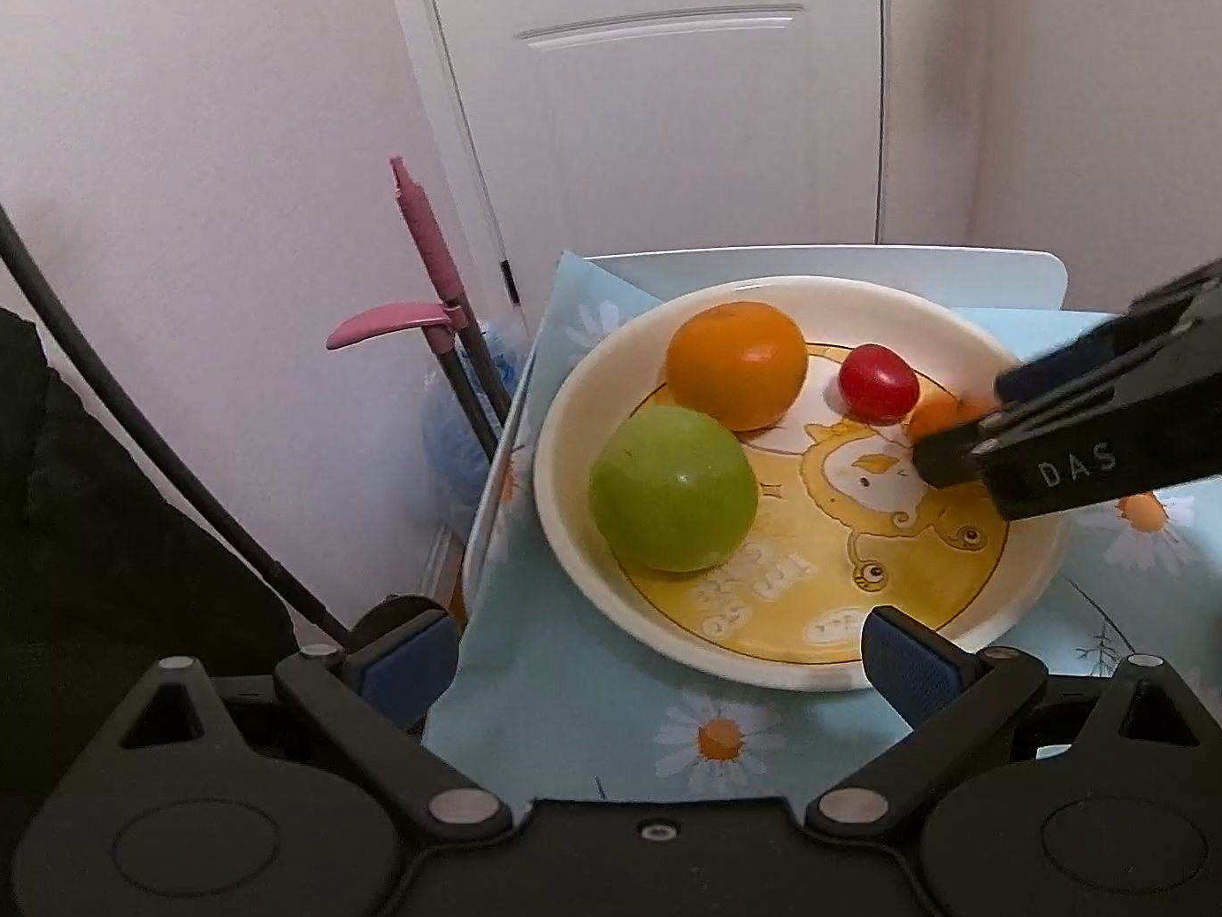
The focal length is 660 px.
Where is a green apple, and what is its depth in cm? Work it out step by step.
Pixel: (672, 487)
Edge pixels: (609, 438), (735, 553)
Span in pixels = √((735 − 609)² + (553 − 438)²) = 171 px
Physical span ≈ 5.7 cm
Distance = focal length × physical span ÷ span in pixels = 660 × 5.7 ÷ 171 = 22.0 cm
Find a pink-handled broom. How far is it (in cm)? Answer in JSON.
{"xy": [424, 251], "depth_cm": 42.5}
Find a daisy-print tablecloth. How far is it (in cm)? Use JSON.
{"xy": [580, 720], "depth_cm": 20.4}
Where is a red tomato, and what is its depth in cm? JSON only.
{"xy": [878, 381], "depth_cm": 25.6}
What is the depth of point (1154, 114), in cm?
48.0
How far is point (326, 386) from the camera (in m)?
0.812
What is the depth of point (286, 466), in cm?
72.2
